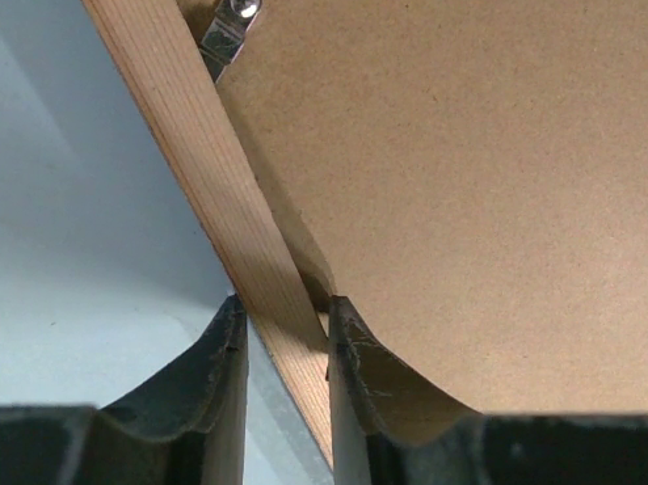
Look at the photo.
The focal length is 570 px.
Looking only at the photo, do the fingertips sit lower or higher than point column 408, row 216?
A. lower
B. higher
A
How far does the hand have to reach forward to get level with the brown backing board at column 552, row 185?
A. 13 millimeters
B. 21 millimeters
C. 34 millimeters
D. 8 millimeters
C
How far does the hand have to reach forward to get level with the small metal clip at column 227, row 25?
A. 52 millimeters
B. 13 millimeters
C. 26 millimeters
C
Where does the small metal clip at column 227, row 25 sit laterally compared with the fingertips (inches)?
0.5 inches to the left.
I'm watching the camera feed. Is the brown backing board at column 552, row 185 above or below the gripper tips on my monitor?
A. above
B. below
A
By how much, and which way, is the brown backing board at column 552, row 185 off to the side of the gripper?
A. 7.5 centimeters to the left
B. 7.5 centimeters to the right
B
